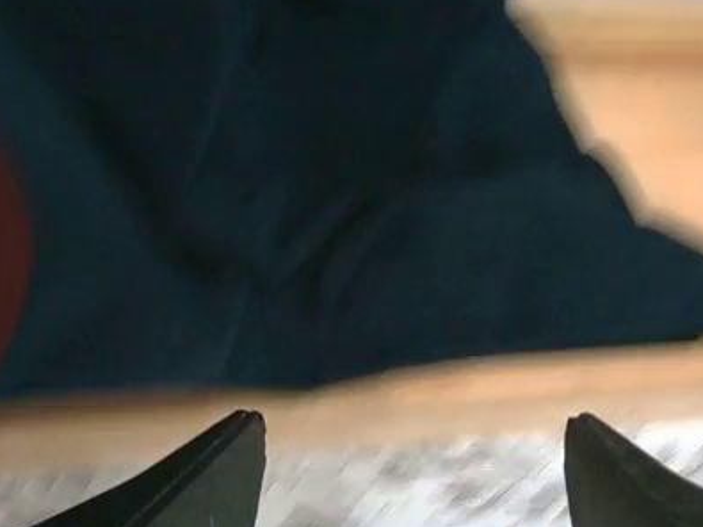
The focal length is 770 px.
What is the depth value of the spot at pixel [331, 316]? The spot at pixel [331, 316] sits about 28.9 centimeters away.
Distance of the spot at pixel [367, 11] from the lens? Looks like 37.9 centimeters.
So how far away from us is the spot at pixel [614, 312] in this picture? Depth: 30.8 centimeters.
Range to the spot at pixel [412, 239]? Somewhere near 29.8 centimeters.
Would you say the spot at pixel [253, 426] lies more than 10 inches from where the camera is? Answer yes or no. no
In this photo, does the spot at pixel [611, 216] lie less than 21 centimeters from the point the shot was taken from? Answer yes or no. no
